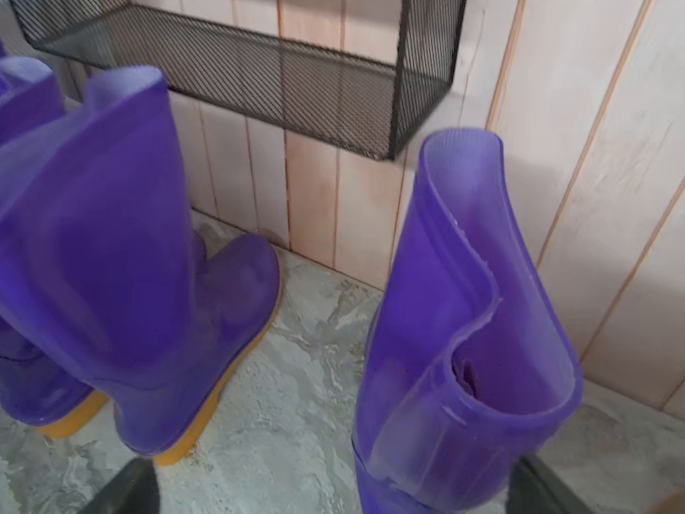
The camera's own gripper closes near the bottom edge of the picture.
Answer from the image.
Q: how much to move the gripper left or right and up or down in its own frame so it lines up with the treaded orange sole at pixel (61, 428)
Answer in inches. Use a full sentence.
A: It's 9.6 in to the left and 9.2 in down in the gripper's frame.
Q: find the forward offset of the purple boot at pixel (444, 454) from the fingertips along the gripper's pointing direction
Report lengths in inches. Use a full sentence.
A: Projected onto the approach axis, the distance from the fingertips to the purple boot at pixel (444, 454) comes to 2.1 in.
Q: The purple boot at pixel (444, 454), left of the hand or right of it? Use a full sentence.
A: Horizontally, the purple boot at pixel (444, 454) is offset from the gripper to the right.
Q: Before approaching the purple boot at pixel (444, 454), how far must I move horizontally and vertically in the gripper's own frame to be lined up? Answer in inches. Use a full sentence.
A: It's 1.6 in to the right and 2.3 in down in the gripper's frame.
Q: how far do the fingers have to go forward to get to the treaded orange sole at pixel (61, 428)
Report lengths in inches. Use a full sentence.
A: In the gripper's forward direction, the gap from the tips to the treaded orange sole at pixel (61, 428) measures 8.4 in.
